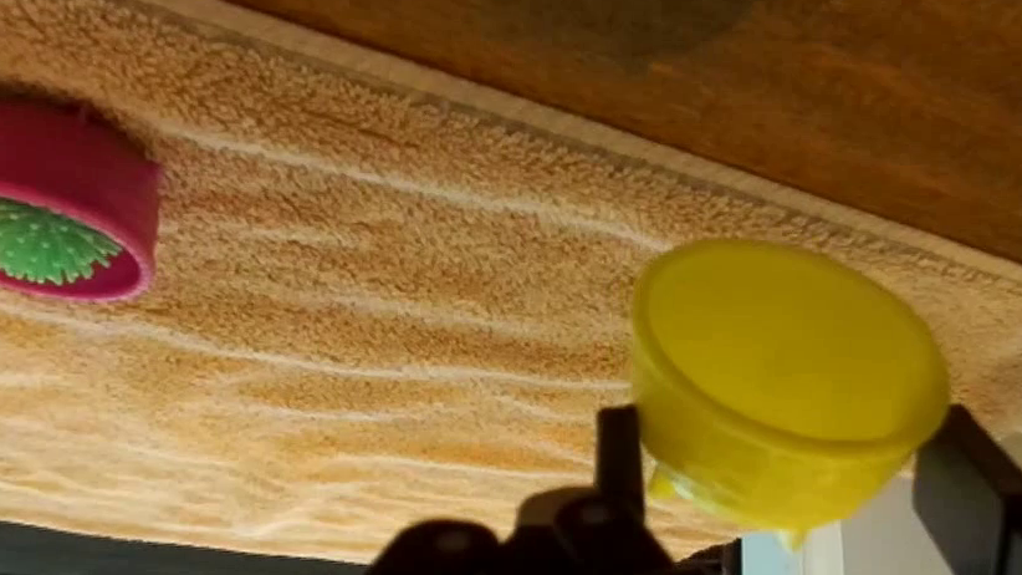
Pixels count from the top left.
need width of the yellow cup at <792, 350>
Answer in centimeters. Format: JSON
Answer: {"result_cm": 5.2}
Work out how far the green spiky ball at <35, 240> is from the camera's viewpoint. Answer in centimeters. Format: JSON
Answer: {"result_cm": 23.9}
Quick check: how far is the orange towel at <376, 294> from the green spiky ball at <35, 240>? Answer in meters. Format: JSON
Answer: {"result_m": 0.105}
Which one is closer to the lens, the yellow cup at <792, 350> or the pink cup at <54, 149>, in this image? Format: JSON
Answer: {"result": "yellow cup"}
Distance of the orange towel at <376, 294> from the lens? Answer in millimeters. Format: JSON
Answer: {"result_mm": 319}
